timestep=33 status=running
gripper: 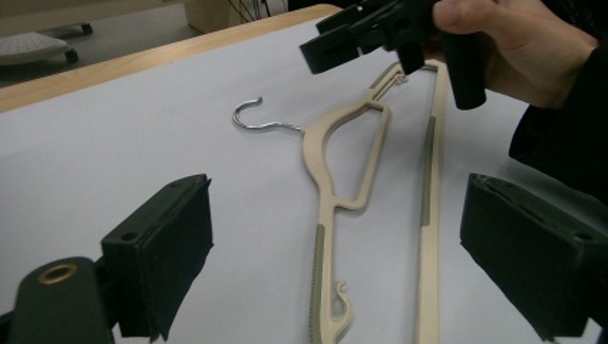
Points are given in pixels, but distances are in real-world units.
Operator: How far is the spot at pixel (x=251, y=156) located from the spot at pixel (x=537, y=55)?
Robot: 229 mm
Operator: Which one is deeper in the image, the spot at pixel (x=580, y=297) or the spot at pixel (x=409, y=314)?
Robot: the spot at pixel (x=409, y=314)
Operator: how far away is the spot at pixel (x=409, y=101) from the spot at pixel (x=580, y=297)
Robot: 323 mm
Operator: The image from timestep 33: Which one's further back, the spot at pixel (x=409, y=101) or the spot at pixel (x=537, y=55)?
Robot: the spot at pixel (x=409, y=101)
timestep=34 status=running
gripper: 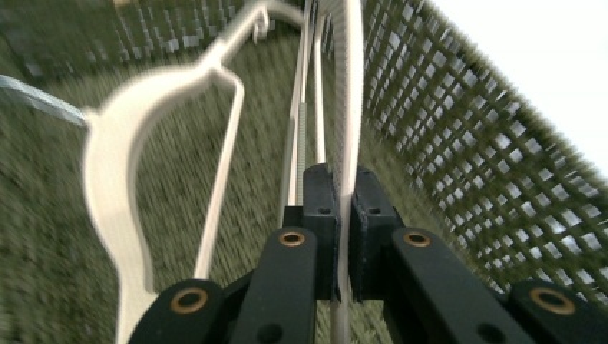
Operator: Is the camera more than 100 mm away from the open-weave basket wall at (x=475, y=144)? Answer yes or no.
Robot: yes
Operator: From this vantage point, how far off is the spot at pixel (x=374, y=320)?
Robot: 210 mm
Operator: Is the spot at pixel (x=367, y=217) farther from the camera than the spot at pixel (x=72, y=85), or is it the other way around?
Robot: the spot at pixel (x=72, y=85)
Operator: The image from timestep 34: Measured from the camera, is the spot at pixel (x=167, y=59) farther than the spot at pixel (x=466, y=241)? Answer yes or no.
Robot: yes
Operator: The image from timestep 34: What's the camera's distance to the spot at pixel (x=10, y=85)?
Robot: 210 mm
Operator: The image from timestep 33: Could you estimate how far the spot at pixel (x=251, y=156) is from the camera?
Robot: 281 mm
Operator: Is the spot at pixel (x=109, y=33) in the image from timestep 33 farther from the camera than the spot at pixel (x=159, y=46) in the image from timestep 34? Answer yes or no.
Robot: yes
